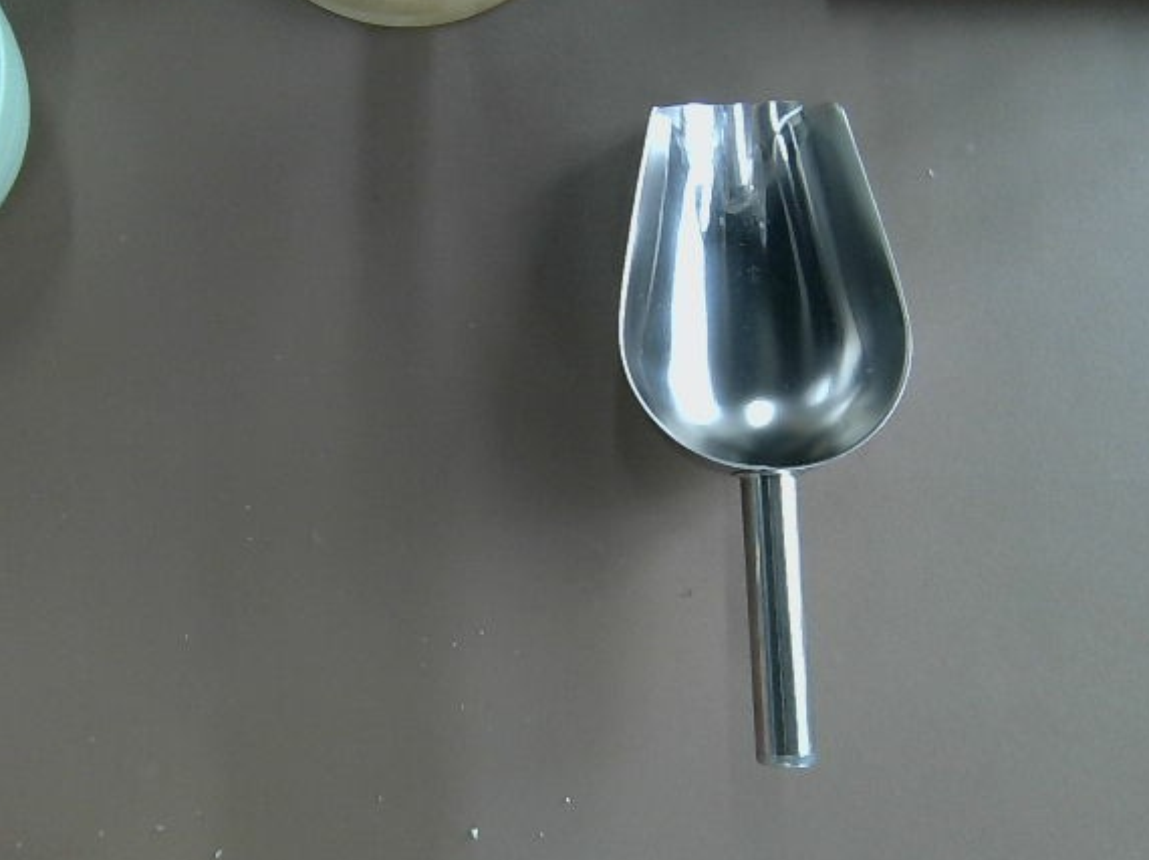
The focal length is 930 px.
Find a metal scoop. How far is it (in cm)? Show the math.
Pixel: (769, 293)
Edge pixels: (764, 103), (764, 762)
Apparent span = 762 - 103 = 659 px
Actual span ≈ 23.1 cm
Distance = focal length * actual span / apparent span = 930 * 23.1 / 659 = 32.6 cm
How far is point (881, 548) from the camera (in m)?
0.349
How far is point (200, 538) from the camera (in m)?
0.356
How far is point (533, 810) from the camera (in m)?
0.350
